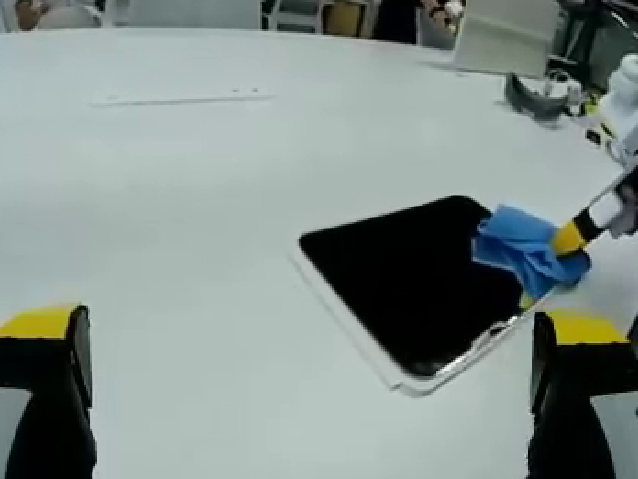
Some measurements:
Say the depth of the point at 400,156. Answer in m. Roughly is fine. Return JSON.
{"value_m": 0.53}
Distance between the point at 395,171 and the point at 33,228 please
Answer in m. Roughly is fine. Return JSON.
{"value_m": 0.42}
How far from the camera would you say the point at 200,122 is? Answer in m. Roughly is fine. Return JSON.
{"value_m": 0.51}
